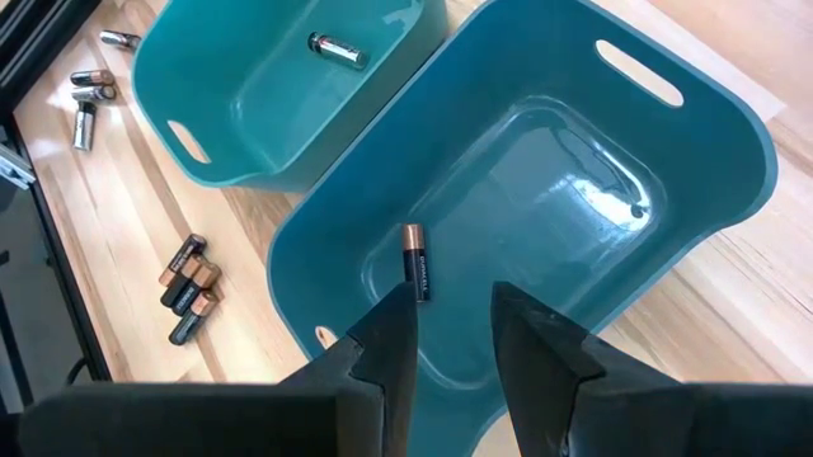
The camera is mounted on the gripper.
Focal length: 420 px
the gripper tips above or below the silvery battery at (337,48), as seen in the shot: below
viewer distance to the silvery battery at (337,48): 30.6 centimeters
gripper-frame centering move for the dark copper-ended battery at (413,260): 1.0 centimeters to the left, then 5.1 centimeters down
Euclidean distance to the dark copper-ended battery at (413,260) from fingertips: 15.0 centimeters
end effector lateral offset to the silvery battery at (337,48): 6.6 centimeters to the left
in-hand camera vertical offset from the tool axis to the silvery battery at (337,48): 7.6 centimeters up
